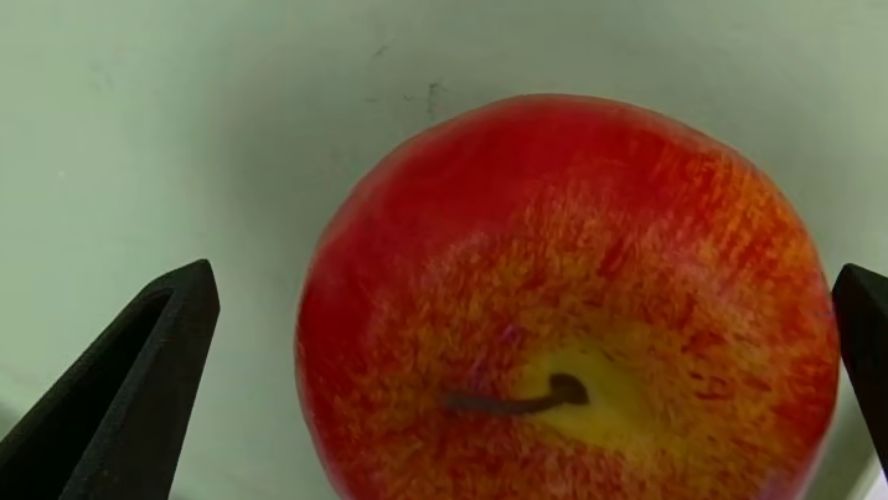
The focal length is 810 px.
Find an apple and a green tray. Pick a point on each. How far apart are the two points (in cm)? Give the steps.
Apple: at (568, 362), depth ≈ 10.3 cm
Green tray: at (27, 87), depth ≈ 17.8 cm
Gap in the image plane ≈ 12.3 cm
Depth gap = 17.8 - 10.3 = 7.5 cm
Total distance = sqrt(gap in the image plane^2 + depth gap^2) = sqrt(12.3^2 + 7.5^2) = 14.4 cm
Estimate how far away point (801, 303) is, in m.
0.097
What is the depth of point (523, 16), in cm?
15.7
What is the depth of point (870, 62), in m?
0.149
